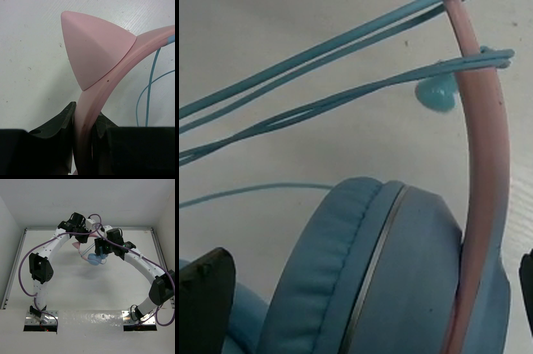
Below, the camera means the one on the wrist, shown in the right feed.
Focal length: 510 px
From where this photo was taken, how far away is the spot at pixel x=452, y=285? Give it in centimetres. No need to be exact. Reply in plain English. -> That's 11 centimeters.
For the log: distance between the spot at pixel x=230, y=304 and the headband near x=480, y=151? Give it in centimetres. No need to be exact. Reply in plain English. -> I'd say 8 centimeters.
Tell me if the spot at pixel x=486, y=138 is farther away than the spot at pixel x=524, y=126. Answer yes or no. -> No
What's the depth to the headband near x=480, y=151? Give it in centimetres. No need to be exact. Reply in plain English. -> About 11 centimeters from the camera.
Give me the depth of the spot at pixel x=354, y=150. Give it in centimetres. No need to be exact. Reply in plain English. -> 35 centimeters.
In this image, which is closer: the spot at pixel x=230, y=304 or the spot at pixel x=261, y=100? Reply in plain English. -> Going with the spot at pixel x=230, y=304.
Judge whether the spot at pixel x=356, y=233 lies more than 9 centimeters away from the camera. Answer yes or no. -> Yes
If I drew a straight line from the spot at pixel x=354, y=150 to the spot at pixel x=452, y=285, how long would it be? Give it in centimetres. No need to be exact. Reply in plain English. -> Somewhere around 24 centimeters.
